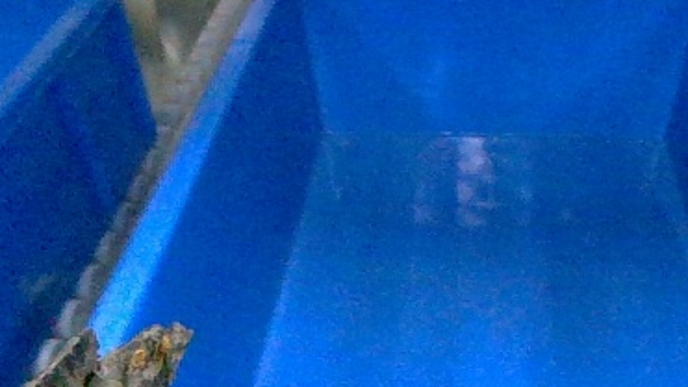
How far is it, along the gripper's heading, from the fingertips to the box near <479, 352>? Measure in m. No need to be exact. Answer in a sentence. The fingertips would come level with the box near <479, 352> after a forward move of 0.32 metres.
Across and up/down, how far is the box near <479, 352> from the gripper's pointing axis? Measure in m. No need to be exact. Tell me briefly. Shift 0.03 metres right and 0.29 metres down.
